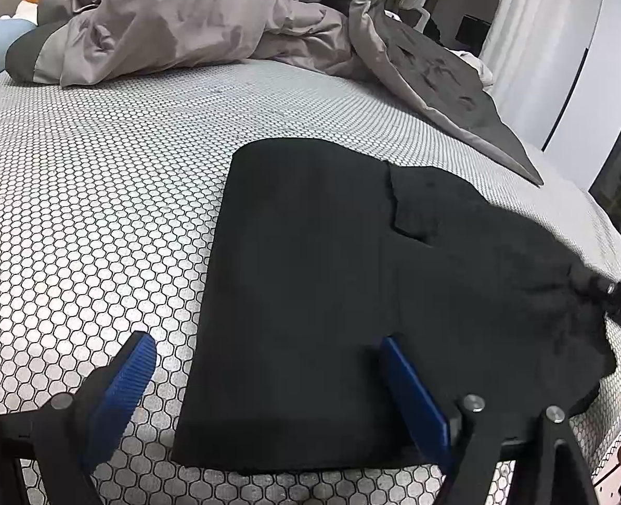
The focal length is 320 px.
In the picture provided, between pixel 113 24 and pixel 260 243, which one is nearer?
pixel 260 243

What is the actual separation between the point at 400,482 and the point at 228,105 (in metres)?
0.465

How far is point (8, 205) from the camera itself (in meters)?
0.160

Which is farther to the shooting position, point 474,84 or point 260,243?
point 474,84

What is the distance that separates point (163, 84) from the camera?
42.0 centimetres

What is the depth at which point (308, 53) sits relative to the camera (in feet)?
2.310

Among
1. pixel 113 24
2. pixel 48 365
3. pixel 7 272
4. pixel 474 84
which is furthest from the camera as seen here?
pixel 474 84

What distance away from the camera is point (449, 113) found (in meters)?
0.621

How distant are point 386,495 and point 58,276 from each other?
205 millimetres

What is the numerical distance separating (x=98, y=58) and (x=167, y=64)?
11.9cm

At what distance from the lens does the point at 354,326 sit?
0.130 meters

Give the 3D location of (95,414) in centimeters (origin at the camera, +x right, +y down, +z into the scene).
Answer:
(-5.5, 4.4, 6.3)

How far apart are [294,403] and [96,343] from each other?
10.0 centimetres

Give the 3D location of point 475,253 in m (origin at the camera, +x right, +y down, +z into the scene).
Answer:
(0.107, 0.001, 0.187)

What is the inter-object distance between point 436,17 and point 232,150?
14.951 ft

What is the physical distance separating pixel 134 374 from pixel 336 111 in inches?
20.22

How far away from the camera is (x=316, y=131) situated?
1.374 feet

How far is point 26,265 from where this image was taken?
0.446 ft

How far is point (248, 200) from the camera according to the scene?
178 mm

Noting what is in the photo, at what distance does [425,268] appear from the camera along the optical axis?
166 millimetres

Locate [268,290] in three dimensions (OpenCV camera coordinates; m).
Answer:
(-0.018, 0.016, 0.134)

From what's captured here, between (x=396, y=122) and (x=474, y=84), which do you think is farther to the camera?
(x=474, y=84)

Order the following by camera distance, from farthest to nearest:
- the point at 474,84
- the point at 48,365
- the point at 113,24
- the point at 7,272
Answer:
the point at 474,84, the point at 113,24, the point at 7,272, the point at 48,365
